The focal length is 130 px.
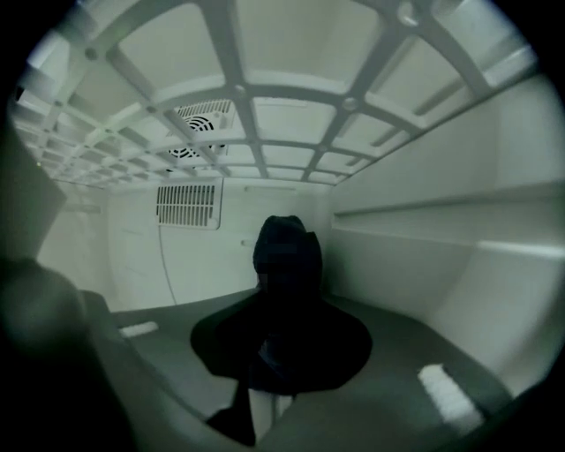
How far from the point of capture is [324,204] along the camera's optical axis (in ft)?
0.47

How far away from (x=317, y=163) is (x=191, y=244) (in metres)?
0.16

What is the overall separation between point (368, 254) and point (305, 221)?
0.08 m

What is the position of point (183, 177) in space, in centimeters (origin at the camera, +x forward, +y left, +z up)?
(11.2, 10.4, 4.6)

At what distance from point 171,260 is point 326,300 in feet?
0.60

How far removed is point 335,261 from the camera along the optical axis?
0.12m

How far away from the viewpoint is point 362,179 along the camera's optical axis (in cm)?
7.9

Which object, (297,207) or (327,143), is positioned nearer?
(327,143)

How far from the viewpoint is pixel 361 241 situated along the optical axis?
0.261 feet

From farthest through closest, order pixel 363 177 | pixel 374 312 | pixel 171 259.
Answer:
pixel 171 259
pixel 363 177
pixel 374 312

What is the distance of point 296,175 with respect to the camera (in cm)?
11.4

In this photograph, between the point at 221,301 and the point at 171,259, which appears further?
the point at 171,259

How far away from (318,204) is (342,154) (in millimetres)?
80

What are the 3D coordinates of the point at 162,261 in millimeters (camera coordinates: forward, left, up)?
(137, 163, -51)

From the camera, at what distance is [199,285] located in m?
0.14

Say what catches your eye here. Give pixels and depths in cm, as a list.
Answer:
- white fridge [398, 290]: 4.4 cm

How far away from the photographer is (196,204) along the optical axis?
5.52 inches

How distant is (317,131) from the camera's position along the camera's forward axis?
0.453 feet
